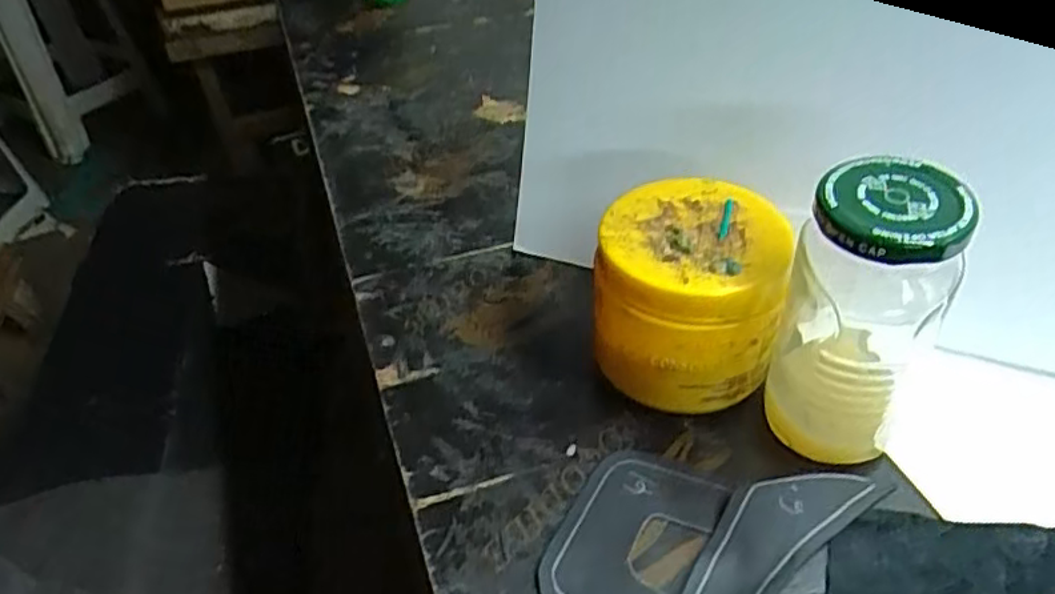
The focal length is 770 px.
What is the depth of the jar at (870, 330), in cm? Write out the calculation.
Edge pixels: (913, 158), (827, 465)
True size ≈ 13.9 cm
Size in pixels = √((913 - 827)² + (465 - 158)²) = 319 px
Depth = focal length × true size / size in pixels = 770 × 13.9 / 319 = 33.6 cm
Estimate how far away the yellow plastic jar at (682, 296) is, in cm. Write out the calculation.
Edge pixels: (694, 178), (694, 415)
True size ≈ 11.9 cm
Size in pixels = 415 - 178 = 237 px
Depth = focal length × true size / size in pixels = 770 × 11.9 / 237 = 38.7 cm
